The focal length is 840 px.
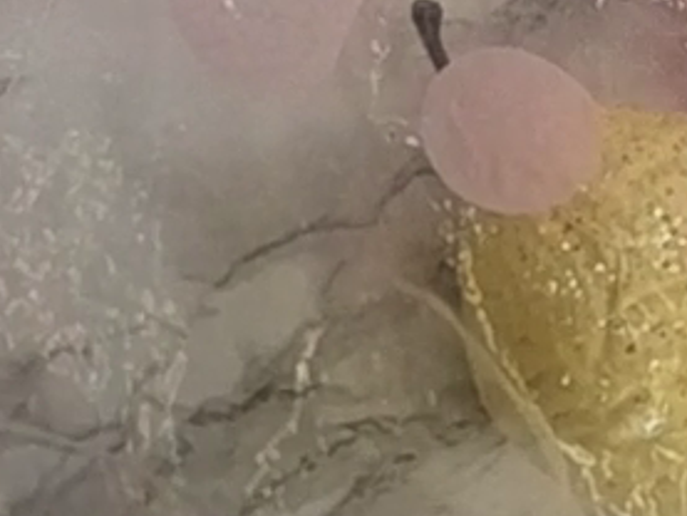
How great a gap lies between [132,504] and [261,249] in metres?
0.047

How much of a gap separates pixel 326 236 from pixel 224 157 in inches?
0.90

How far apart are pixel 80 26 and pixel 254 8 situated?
0.110 feet

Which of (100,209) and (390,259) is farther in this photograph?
(390,259)

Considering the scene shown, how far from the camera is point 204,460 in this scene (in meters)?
0.127

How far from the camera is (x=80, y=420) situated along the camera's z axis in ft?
0.388

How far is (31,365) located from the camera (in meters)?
0.116

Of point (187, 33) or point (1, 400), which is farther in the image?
point (187, 33)

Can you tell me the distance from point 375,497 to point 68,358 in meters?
0.059

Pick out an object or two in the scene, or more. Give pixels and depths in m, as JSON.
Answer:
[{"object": "pear", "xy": [675, 338], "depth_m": 0.126}, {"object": "bag", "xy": [155, 400], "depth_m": 0.125}]

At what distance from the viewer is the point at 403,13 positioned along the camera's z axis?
169mm

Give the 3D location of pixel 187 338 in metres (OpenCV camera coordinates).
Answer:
(-0.025, 0.013, 0.130)

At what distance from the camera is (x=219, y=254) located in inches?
5.37

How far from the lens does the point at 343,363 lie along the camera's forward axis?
0.474 ft

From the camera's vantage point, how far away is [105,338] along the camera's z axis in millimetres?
123

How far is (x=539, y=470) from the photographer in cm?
16.4

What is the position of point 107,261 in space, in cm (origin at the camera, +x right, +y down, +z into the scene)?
(-3.6, 0.0, 12.6)
